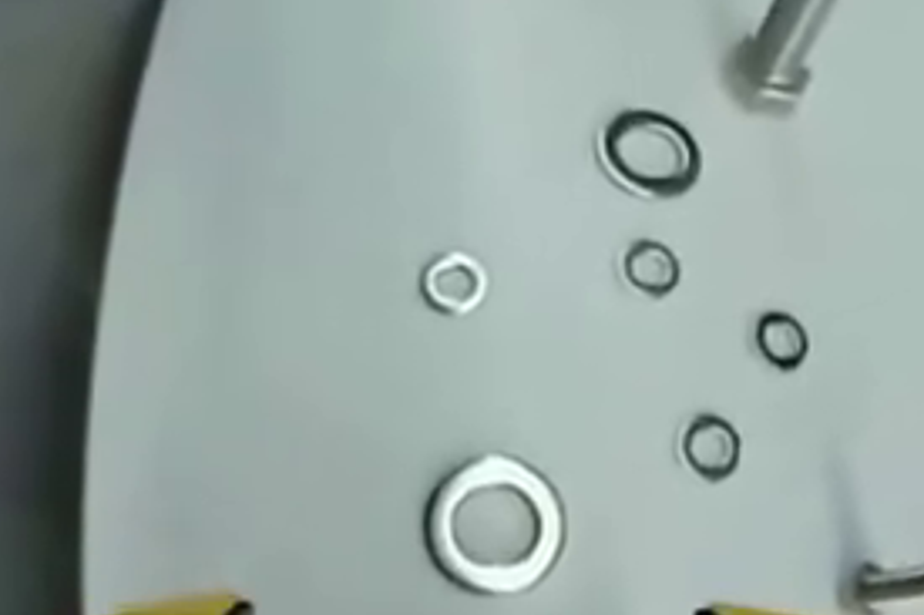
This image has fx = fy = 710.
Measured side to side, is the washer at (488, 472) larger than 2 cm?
yep

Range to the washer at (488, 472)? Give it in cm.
18.2 cm

